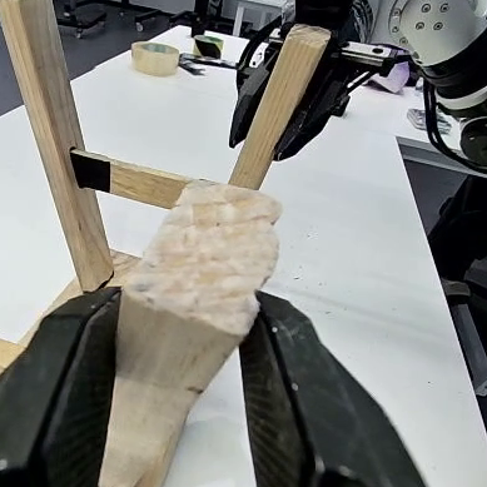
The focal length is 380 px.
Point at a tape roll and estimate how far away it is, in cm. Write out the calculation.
Pixel: (154, 55)
Edge pixels: (132, 59), (179, 59)
Size in the image = 179 - 132 = 47 px
Real size ~ 11.7 cm
Depth = focal length * real size / size in the image = 380 * 11.7 / 47 = 94.6 cm
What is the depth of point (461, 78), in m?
0.300
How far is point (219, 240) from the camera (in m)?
0.089
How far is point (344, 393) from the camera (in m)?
0.062
